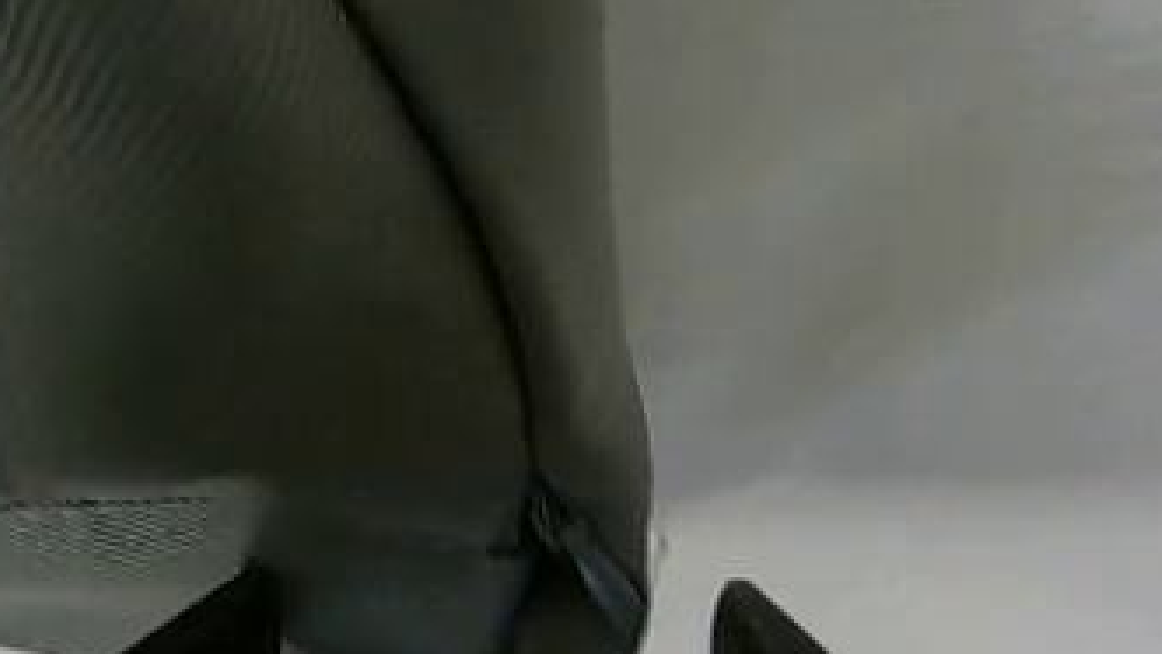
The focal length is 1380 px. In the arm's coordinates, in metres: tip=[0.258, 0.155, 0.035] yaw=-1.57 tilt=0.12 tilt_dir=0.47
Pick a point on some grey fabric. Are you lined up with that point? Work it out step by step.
Grey fabric: at (5, 176)
Going straight down, the gripper lands at: (495, 572)
Gap right in the image: about -0.045 m
Gap up in the image: about 0.045 m
Image right, in the arm's axes = (cos(yaw), sin(yaw)) = (cos(-1.57), sin(-1.57)) = (0.001, -1.000)
Image up, in the arm's axes = (-sin(yaw), cos(yaw)) = (1.000, 0.001)
Move = gap right * image right + gap up * image up = -0.045 * (0.001, -1.000) + 0.045 * (1.000, 0.001) = (0.045, 0.045) m
Goal = tip + move = (0.258, 0.155) + (0.045, 0.045) = (0.303, 0.200) m
Length of the move = sqrt(0.045^2 + 0.045^2) = 0.064 m
Lined up (within 0.02 m)? 0.064 >= 0.02, so no
